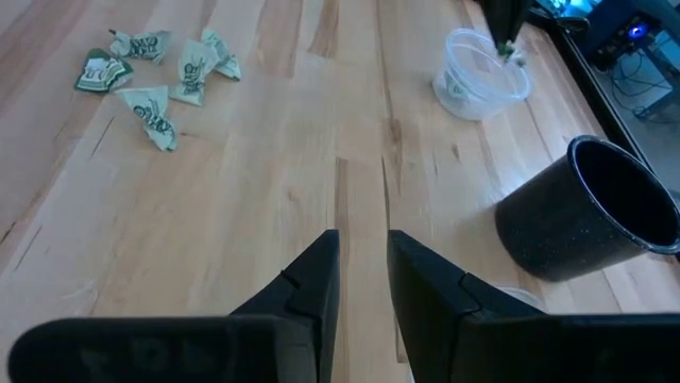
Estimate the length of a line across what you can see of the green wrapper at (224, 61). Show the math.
Actual size ≈ 4.2 cm
Edge pixels: (210, 30), (233, 79)
Apparent size = √((233 - 210)² + (79 - 30)²) = 54 px
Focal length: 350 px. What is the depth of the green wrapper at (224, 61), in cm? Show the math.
Depth = focal length · actual size / apparent size = 350 · 4.2 / 54 = 27.2 cm
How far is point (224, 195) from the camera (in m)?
0.238
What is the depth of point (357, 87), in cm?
35.1
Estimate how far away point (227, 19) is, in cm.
33.8
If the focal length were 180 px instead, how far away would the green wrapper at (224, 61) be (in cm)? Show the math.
Depth = focal length · actual size / apparent size = 180 · 4.2 / 54 = 14.0 cm
